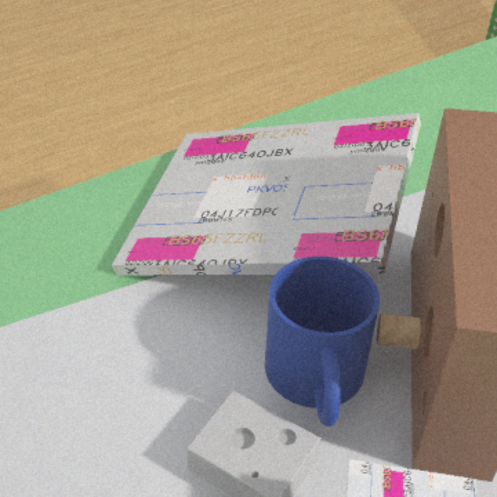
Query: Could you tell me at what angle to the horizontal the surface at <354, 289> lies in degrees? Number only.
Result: 90
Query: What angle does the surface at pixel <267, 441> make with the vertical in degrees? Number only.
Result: 90
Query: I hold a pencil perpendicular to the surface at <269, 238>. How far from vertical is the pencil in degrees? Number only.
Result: 18
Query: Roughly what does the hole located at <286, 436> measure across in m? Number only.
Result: 0.012
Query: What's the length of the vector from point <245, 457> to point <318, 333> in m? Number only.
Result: 0.088
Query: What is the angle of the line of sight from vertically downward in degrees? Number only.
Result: 46
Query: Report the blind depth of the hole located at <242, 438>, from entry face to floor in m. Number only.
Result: 0.005
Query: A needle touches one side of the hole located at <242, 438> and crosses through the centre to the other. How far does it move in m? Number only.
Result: 0.016
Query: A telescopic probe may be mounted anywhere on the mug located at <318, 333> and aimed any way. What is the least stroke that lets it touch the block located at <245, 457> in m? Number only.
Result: 0.008
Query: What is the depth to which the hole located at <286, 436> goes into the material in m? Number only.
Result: 0.005
